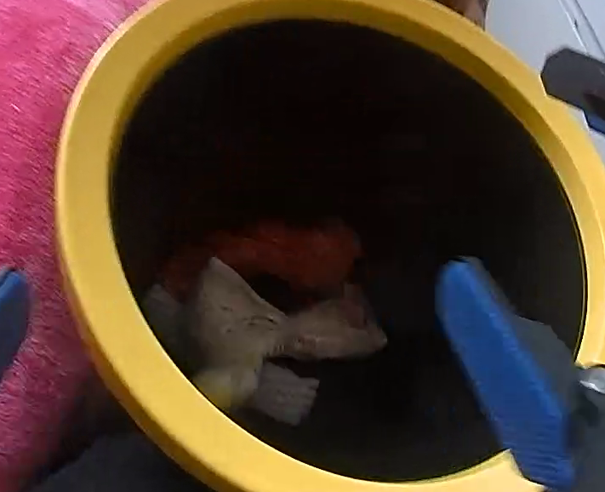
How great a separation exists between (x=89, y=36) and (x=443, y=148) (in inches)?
8.78

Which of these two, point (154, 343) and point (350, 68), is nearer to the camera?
point (154, 343)

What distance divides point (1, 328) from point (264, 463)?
3.27 inches

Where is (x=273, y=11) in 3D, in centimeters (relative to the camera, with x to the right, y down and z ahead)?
(-1.3, -12.0, 25.1)

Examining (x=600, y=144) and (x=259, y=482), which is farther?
(x=600, y=144)

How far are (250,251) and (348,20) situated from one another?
0.597 ft

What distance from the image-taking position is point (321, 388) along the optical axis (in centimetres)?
40.0

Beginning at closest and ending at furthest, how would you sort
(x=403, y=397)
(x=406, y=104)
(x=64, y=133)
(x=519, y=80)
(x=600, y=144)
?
(x=64, y=133), (x=519, y=80), (x=406, y=104), (x=403, y=397), (x=600, y=144)

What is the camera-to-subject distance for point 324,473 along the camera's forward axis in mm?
148

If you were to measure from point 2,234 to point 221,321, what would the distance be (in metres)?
0.18

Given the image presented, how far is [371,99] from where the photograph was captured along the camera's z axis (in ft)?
1.03

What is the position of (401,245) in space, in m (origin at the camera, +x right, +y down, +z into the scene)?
(0.073, 0.001, 0.388)

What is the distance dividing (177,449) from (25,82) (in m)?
0.17

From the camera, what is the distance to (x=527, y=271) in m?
0.29

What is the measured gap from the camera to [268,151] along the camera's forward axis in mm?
337

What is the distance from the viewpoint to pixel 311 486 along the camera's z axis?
0.466 feet

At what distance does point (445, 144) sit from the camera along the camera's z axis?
0.32m

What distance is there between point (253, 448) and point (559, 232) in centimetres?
21.1

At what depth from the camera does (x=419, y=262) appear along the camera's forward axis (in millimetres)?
380

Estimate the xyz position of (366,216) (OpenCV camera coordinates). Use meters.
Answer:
(0.048, -0.021, 0.393)

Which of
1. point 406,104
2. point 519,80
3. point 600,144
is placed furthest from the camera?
point 600,144

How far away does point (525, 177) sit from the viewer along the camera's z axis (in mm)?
291

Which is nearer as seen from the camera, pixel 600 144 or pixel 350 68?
pixel 350 68
